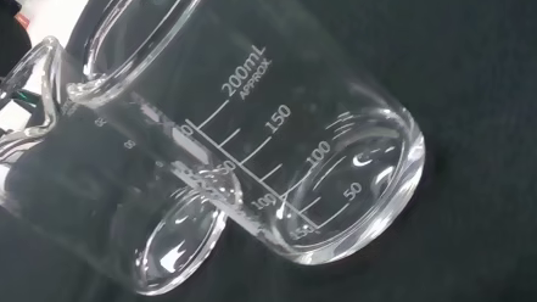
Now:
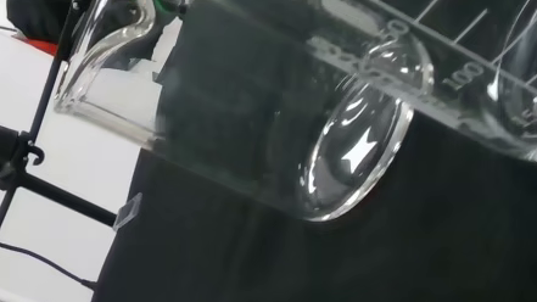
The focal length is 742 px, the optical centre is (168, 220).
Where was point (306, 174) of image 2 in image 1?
[141, 257]
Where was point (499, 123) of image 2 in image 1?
[281, 235]
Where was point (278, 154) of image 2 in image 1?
[122, 239]
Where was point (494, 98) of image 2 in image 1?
[280, 218]
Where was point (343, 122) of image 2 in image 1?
[173, 222]
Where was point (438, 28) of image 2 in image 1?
[252, 170]
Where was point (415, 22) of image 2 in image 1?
[240, 164]
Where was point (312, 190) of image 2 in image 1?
[145, 270]
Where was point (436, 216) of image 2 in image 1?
[235, 295]
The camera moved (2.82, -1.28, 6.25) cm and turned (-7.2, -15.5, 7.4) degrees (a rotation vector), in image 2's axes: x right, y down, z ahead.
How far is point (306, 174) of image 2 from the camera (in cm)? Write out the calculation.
Match in image 1: (141, 257)
Lens distortion: small
With the camera's turn undone = (141, 257) rotated by (7.2, 15.5, -7.4) degrees = (344, 153)
Disparity in x = 344 − 306 = 38 px
Pixels from centre = 344 − 168 = 176 px
Depth = (focal length × move right − pixels from centre × move ahead) / disparity = (742 × 2.82 − 176 × 6.25) / 38 = (2092.44 − 1100) / 38 = 992.44 / 38 = 26.1 cm
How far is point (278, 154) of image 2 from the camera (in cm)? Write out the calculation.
Match in image 1: (122, 239)
Lens distortion: small
With the camera's turn undone = (122, 239) rotated by (7.2, 15.5, -7.4) degrees = (322, 137)
Disparity in x = 322 − 278 = 44 px
Pixels from centre = 322 − 168 = 154 px
Depth = (focal length × move right − pixels from centre × move ahead) / disparity = (742 × 2.82 − 154 × 6.25) / 44 = (2092.44 − 962.5) / 44 = 1129.94 / 44 = 25.7 cm
